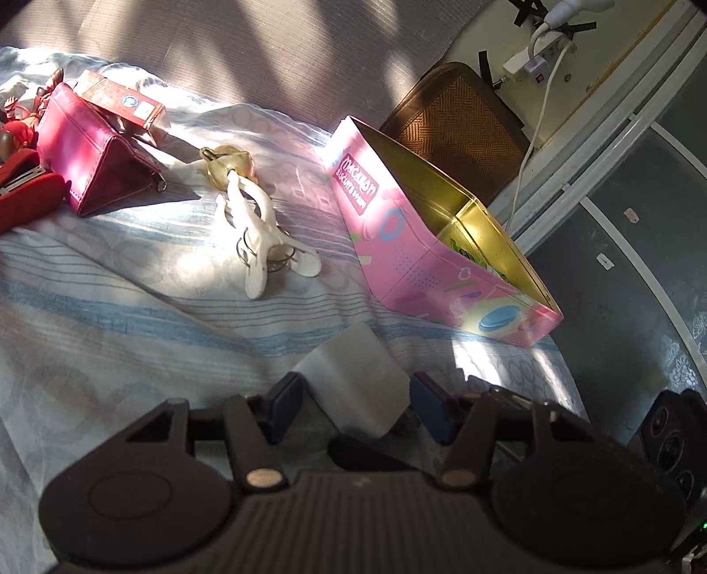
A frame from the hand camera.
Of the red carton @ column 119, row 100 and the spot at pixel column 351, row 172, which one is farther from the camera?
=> The spot at pixel column 351, row 172 is the farther one.
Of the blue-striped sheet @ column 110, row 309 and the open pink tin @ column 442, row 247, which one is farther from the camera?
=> The open pink tin is the farther one.
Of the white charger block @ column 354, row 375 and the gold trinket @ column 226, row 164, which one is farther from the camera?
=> The gold trinket is the farther one.
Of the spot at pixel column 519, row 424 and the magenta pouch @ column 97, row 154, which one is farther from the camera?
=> The magenta pouch @ column 97, row 154 is the farther one.
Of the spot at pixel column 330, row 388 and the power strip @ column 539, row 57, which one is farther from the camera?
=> The power strip @ column 539, row 57 is the farther one.
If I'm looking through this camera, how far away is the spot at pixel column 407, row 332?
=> It's about 255 millimetres away.
